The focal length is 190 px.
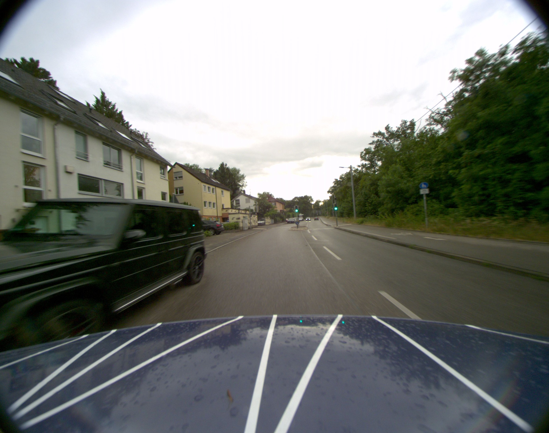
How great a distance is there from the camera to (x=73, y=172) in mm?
12057

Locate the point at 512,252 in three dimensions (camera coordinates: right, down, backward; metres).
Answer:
(7.56, 1.08, -6.16)

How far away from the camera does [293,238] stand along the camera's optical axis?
1510cm

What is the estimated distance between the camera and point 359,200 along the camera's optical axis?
30454 millimetres

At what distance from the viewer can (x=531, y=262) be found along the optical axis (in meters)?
5.11

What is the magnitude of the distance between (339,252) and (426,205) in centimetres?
1134

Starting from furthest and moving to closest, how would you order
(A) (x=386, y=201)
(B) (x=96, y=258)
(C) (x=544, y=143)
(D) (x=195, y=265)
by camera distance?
(A) (x=386, y=201) > (C) (x=544, y=143) > (D) (x=195, y=265) > (B) (x=96, y=258)

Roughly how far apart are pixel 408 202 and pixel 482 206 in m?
7.58

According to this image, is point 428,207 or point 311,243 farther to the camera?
point 428,207

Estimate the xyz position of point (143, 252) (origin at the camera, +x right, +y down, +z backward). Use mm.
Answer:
(-2167, 556, -3160)

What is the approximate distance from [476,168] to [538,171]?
15.2ft

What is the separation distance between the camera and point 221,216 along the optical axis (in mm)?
36349

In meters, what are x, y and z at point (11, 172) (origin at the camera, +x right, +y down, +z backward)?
(-12.91, -2.27, -9.42)

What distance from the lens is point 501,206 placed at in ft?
27.8

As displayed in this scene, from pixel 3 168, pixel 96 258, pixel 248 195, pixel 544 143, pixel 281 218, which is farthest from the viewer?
pixel 281 218

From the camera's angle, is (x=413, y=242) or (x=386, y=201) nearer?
(x=413, y=242)

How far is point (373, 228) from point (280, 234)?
27.8 feet

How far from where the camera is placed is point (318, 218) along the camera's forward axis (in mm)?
75804

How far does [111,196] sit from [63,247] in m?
17.9

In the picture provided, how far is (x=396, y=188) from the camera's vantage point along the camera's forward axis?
17.7 meters

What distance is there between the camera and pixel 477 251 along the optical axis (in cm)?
659

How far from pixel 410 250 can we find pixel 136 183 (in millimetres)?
20418

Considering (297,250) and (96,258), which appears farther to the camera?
(297,250)
